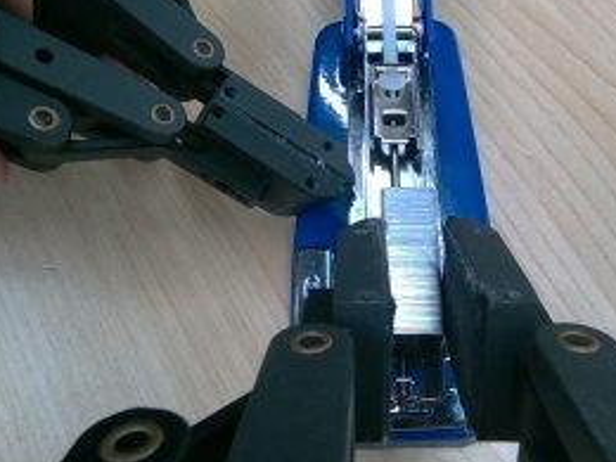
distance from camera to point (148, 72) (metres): 0.129
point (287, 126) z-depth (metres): 0.125
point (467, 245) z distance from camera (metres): 0.084
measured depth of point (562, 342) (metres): 0.065
